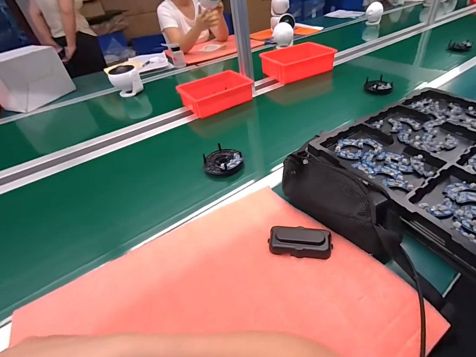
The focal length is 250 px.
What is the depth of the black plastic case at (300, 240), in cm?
43.5
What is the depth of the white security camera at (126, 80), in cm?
107.3
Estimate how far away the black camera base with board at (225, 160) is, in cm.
65.8
